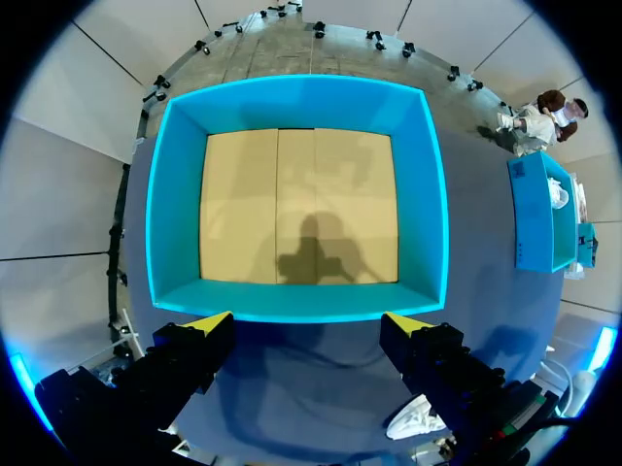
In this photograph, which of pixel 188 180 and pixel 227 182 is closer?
pixel 188 180

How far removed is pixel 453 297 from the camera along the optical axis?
0.345 metres

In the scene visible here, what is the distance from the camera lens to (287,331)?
342mm

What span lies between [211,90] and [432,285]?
0.397 meters

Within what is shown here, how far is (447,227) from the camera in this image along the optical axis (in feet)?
0.674

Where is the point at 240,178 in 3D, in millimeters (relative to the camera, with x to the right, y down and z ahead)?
(-121, -106, 338)

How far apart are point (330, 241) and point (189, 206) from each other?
9.81 inches

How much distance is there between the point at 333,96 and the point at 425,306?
30.4cm

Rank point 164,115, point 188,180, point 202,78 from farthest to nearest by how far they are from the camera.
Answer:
point 202,78
point 188,180
point 164,115

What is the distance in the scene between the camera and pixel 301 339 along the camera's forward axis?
34.3 cm

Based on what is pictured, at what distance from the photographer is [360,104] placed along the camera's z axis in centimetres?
25.8

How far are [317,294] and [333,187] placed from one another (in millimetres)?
177

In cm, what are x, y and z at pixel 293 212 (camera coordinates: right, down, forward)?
(-2.5, -4.3, 34.0)

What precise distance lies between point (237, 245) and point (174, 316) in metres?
0.221

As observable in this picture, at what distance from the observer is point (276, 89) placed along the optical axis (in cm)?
22.7

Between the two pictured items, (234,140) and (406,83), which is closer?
(234,140)

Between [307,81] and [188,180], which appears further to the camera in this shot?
[188,180]

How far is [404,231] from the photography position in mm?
318

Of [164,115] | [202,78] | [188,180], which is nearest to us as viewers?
[164,115]

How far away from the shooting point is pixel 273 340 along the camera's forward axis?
342mm

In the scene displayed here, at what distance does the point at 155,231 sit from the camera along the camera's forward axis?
214 millimetres

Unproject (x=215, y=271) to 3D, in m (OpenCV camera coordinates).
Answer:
(-0.168, 0.060, 0.338)

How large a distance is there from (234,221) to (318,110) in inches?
9.19
